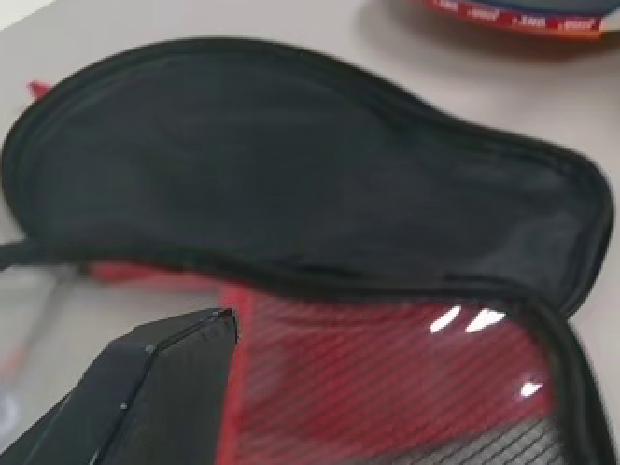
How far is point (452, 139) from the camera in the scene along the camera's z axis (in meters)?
0.361

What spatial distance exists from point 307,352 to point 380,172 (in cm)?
12.1

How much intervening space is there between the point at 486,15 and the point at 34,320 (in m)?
0.281

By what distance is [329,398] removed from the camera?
0.775ft

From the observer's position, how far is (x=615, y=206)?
31.2 centimetres

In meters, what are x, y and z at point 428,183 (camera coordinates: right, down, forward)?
(0.054, -0.022, 0.334)

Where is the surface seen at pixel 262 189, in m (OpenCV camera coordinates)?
(-0.020, -0.019, 0.345)

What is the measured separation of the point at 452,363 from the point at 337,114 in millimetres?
183

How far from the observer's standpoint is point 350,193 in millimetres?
336

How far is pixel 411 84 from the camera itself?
0.417m

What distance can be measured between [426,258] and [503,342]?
5.7cm

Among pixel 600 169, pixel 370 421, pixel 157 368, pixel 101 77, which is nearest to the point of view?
pixel 157 368

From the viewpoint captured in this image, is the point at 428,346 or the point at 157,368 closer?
the point at 157,368

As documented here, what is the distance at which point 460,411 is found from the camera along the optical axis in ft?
0.746

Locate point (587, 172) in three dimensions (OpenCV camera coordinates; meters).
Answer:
(0.124, -0.027, 0.321)

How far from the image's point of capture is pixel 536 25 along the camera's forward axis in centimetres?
40.3

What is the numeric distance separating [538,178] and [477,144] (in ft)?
0.131

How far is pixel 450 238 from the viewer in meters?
0.299

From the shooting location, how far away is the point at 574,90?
38.6 centimetres

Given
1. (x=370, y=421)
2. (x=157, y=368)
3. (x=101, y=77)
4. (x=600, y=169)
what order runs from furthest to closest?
1. (x=101, y=77)
2. (x=600, y=169)
3. (x=370, y=421)
4. (x=157, y=368)

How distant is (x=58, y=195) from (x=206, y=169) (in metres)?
0.065

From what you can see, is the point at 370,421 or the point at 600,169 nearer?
the point at 370,421
